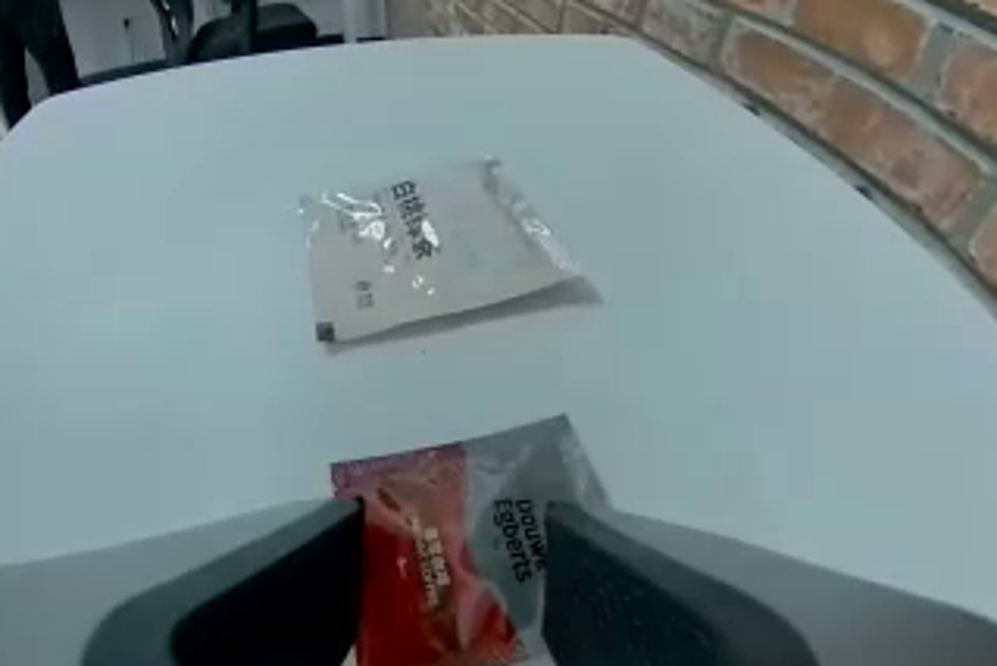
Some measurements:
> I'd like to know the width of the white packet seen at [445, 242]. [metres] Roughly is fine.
0.10 m
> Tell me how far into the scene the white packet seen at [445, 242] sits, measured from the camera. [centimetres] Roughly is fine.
19 cm
